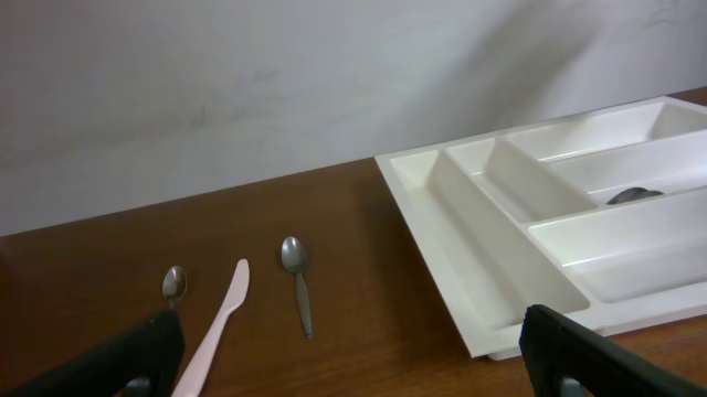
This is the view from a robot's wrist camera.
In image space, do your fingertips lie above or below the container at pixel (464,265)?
below
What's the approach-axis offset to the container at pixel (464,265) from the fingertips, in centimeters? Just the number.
22.8
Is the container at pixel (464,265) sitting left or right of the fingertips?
right
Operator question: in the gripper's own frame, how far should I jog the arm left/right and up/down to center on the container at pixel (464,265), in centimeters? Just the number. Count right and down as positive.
11.2, 14.9
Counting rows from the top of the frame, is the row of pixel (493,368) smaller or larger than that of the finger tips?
larger
